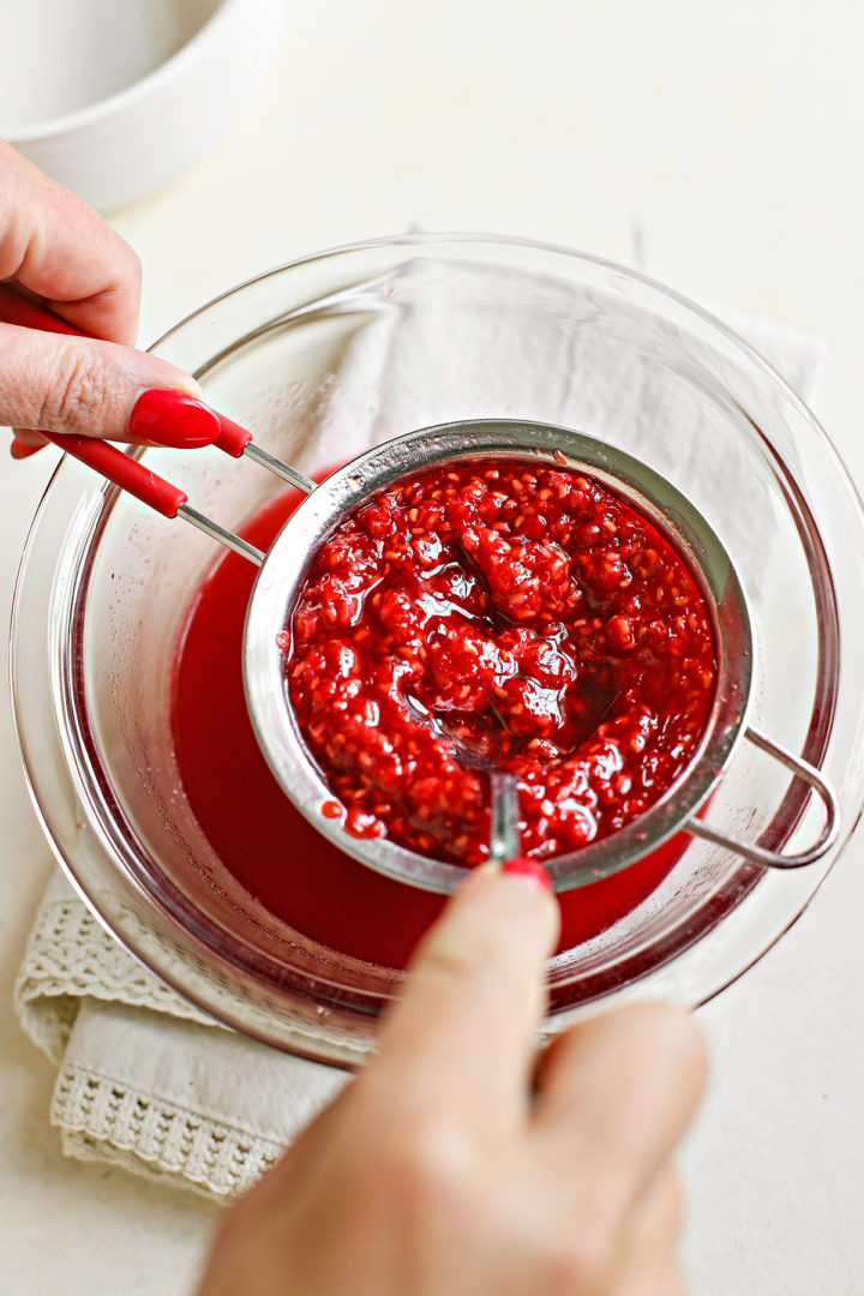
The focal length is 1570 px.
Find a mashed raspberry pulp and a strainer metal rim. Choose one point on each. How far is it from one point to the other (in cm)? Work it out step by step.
Mashed raspberry pulp: pixel (498, 658), depth ≈ 37.1 cm
Strainer metal rim: pixel (487, 447), depth ≈ 39.4 cm
Gap across the image ≈ 5.3 cm
Depth gap = 39.4 − 37.1 = 2.3 cm
Straight-line distance = √(gap across the image² + depth gap²) = √(5.3² + 2.3²) = 5.8 cm
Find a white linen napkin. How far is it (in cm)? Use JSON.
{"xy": [119, 1003], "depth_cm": 41.3}
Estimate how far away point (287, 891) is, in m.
0.40
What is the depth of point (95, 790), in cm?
39.3
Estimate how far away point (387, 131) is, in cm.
49.9
